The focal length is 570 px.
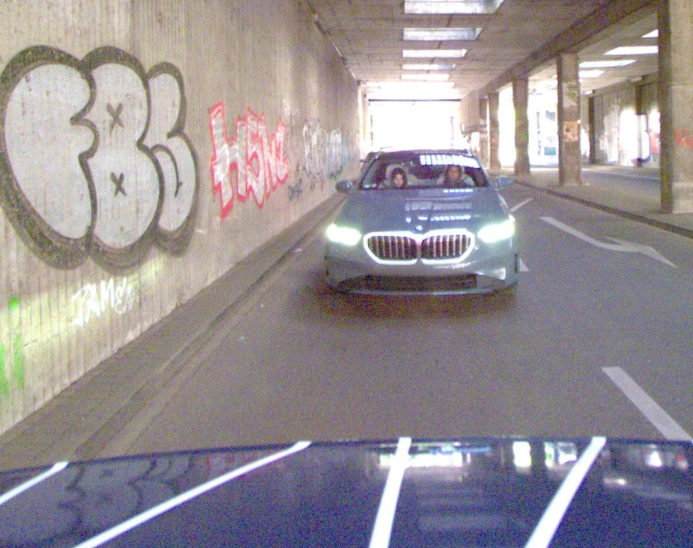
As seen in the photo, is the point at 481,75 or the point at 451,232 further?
the point at 481,75

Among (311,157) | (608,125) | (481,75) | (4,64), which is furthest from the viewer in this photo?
(608,125)

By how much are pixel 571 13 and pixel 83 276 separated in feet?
42.6

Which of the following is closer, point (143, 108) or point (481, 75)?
point (143, 108)

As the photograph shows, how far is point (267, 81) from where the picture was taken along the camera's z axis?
8992 mm

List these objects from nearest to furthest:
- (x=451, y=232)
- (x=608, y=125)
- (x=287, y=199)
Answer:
(x=451, y=232) < (x=287, y=199) < (x=608, y=125)

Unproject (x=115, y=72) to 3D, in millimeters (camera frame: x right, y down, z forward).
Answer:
(-1729, -1519, 4300)

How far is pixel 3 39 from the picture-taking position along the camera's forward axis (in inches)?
122

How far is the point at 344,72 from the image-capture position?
21.7 metres

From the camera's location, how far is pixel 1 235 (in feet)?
10.8

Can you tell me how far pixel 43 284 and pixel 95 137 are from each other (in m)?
1.08

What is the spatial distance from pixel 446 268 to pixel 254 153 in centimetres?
433

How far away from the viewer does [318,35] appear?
14.5 meters

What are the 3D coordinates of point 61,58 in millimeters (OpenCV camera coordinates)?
(-1799, -1369, 3645)

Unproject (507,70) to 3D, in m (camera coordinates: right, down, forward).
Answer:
(7.20, -8.95, 23.82)

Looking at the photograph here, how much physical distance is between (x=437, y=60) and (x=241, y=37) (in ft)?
50.0

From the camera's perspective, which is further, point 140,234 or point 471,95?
point 471,95

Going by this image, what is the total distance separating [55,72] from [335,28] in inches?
505

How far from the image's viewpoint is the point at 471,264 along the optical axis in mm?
5014

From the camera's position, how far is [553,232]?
1014cm

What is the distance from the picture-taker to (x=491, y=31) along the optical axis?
15.1m

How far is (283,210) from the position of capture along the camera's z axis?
34.4ft

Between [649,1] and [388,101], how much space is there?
34857mm
